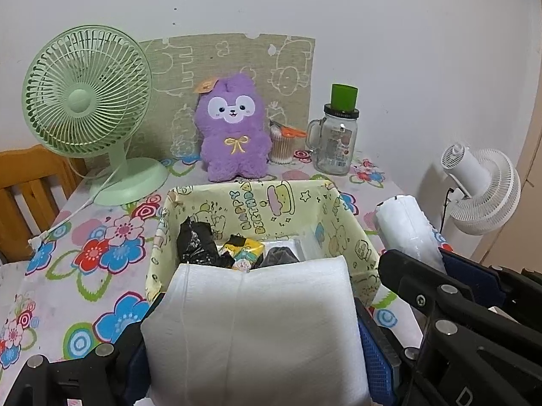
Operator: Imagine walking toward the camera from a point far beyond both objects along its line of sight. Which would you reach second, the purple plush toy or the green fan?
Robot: the green fan
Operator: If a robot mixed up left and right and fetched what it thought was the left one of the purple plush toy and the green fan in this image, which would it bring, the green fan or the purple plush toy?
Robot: the purple plush toy
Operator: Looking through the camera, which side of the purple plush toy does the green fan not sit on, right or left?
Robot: right
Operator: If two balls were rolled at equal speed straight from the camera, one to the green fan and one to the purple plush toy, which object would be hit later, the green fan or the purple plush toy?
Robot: the purple plush toy
